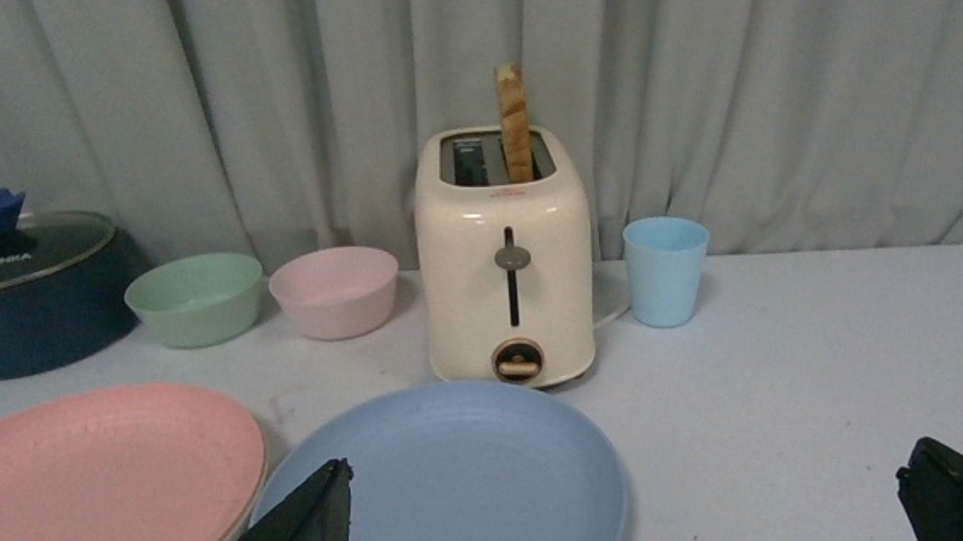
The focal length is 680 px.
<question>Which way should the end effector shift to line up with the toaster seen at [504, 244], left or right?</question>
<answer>left</answer>
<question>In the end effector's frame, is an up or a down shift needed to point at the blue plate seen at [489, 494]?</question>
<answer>down</answer>
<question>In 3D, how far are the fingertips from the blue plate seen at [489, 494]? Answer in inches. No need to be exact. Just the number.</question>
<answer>14</answer>
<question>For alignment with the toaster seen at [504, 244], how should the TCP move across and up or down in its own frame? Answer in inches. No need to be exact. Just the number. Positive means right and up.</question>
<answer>(-1, -5)</answer>
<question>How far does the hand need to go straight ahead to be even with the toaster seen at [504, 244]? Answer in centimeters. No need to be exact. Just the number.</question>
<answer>36</answer>
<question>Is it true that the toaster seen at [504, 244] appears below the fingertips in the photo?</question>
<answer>no</answer>
